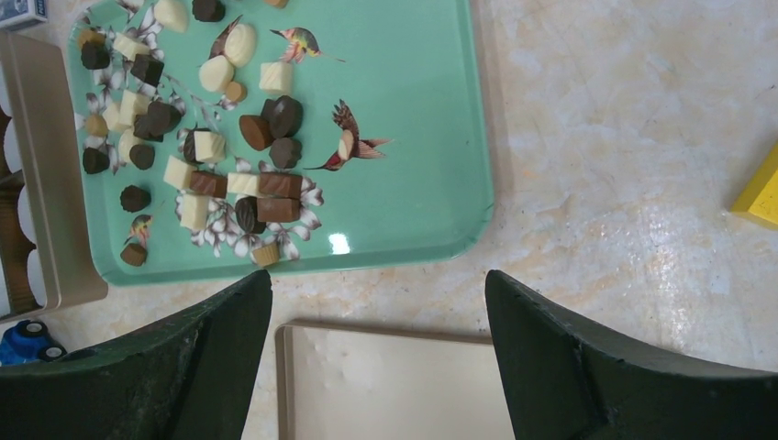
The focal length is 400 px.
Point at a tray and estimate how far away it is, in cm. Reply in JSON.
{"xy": [398, 210], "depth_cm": 31.8}
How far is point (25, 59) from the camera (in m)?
0.443
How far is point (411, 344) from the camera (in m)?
0.323
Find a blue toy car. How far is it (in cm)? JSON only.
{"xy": [27, 346], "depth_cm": 49.2}
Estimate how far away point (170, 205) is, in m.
0.413
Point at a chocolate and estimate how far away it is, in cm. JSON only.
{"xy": [247, 211], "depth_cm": 35.6}
